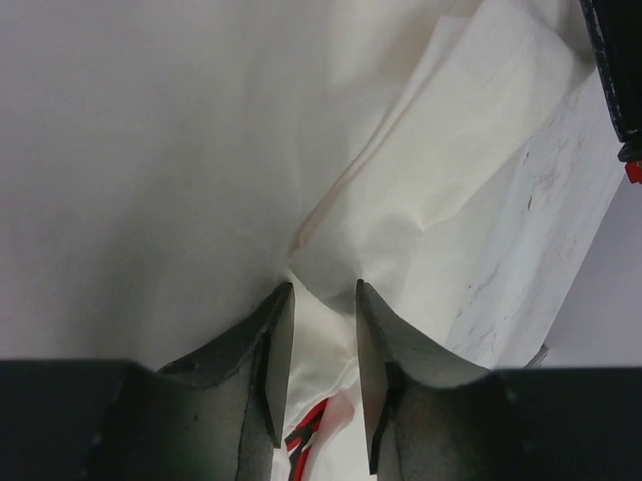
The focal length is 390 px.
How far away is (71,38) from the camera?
0.078 m

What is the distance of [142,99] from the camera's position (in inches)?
3.60

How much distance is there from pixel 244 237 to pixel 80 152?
0.177 ft

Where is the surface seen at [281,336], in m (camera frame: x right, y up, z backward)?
(-0.013, -0.026, -0.110)

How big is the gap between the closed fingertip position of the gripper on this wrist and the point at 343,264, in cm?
1.4

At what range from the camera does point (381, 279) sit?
0.175m

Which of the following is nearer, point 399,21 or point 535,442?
point 535,442

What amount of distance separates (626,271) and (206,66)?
0.662m

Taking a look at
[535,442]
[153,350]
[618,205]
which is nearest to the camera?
[535,442]

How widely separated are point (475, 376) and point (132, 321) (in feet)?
0.314

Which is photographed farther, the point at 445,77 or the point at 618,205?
the point at 618,205

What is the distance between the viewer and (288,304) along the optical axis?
126mm

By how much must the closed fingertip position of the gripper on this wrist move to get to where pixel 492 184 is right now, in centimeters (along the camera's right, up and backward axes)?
(10.2, 5.3, -8.8)

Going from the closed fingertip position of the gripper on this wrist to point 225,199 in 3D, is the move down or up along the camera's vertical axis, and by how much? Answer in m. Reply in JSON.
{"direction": "up", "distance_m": 0.031}

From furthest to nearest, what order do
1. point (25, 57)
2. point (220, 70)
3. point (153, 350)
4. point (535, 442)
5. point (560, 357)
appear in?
point (560, 357)
point (153, 350)
point (220, 70)
point (25, 57)
point (535, 442)

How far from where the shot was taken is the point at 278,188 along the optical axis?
12.8 cm

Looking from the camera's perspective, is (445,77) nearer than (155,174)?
No

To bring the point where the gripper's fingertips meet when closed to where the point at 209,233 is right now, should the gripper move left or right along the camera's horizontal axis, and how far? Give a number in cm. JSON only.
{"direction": "left", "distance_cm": 3.4}

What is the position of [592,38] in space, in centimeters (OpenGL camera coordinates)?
(9.6, 7.4, -14.0)

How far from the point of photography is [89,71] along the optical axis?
0.082 m

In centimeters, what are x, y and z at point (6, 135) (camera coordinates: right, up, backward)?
(-6.4, 2.1, -7.8)

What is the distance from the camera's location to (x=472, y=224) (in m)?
0.244

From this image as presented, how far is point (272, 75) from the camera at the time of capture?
0.361 feet

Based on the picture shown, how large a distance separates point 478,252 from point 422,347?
20.4 cm

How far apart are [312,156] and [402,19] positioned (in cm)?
5.3

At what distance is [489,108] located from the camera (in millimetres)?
151
